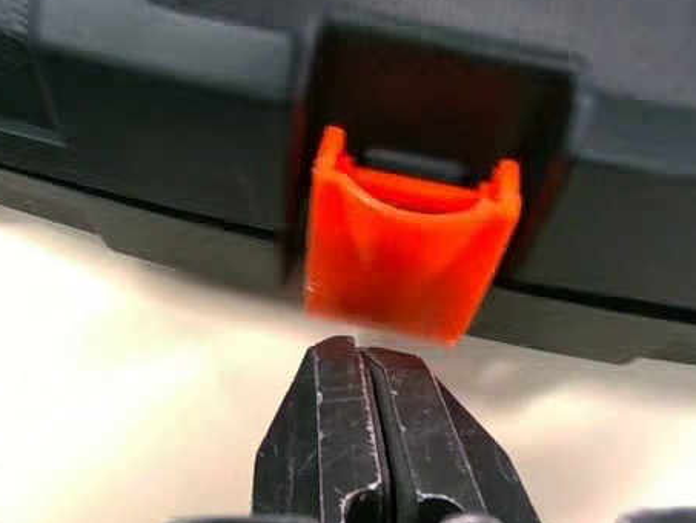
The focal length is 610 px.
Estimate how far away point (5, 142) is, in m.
0.101
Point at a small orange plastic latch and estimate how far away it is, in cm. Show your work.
Pixel: (407, 256)
Edges: (309, 219), (502, 256)
Apparent size = √((502 − 309)² + (256 − 219)²) = 197 px
True size ≈ 2.7 cm
Distance from the camera = focal length × true size ÷ apparent size = 610 × 2.7 ÷ 197 = 8.4 cm
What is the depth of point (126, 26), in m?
0.079
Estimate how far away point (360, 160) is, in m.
0.089
